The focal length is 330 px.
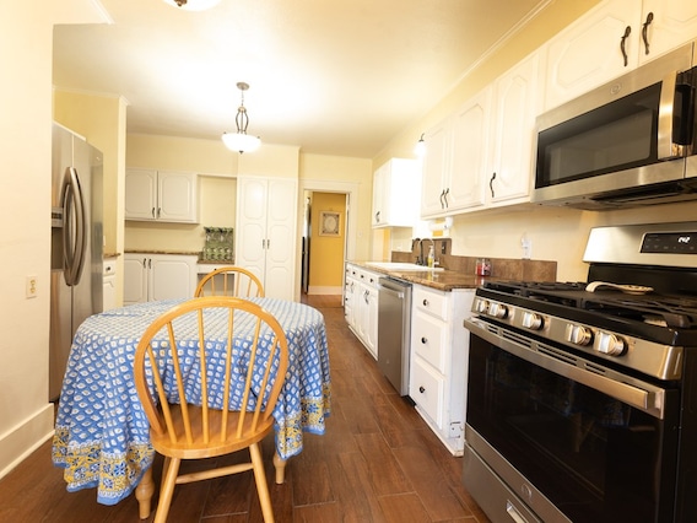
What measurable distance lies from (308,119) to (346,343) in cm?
266

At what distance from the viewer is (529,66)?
1.73m

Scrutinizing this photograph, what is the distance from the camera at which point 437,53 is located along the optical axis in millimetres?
2562

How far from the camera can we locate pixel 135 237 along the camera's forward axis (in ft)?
16.0

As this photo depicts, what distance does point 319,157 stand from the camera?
17.6 feet

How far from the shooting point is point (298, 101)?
11.3ft

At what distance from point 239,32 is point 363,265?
7.43ft

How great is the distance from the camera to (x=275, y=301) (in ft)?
6.47

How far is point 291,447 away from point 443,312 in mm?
1064

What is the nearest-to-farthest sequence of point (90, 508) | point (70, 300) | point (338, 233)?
point (90, 508), point (70, 300), point (338, 233)

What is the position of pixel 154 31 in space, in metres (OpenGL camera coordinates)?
(-1.41, 1.66, -2.37)

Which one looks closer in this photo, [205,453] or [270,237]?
[205,453]

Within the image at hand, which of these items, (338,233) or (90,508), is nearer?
(90,508)

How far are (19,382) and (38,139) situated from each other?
4.15 feet

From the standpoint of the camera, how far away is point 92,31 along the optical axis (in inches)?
94.2

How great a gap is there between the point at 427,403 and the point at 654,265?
1330mm

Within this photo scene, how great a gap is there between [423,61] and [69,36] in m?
2.74

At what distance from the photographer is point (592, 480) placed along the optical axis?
0.92m

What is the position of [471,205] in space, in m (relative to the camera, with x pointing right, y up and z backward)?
(0.82, 0.37, -2.20)

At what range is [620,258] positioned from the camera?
144cm

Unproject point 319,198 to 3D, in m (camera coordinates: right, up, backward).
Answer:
(-0.63, 1.36, -7.12)

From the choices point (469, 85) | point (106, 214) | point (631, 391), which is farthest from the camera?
point (106, 214)
